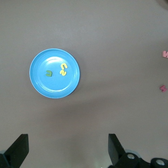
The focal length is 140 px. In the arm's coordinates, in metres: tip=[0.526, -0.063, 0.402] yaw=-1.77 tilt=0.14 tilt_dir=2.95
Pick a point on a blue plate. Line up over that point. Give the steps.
Blue plate: pixel (39, 84)
Spot straight below the gripper: (74, 78)
Offset right in the image ~ -0.142 m
Offset up in the image ~ -0.018 m
Image right, in the arm's axes = (cos(yaw), sin(yaw)) = (cos(-1.77), sin(-1.77)) = (-0.198, -0.980)
Image up, in the arm's axes = (-sin(yaw), cos(yaw)) = (0.980, -0.198)
Move = offset right * image right + offset up * image up = -0.142 * (-0.198, -0.980) + (-0.018) * (0.980, -0.198) = (0.010, 0.143) m
Goal = tip + move = (0.526, -0.063) + (0.010, 0.143) = (0.536, 0.080) m
Distance to move = sqrt(0.010**2 + 0.143**2) = 0.143 m
Lined up before the move (within 0.02 m)? 0.143 >= 0.02, so no
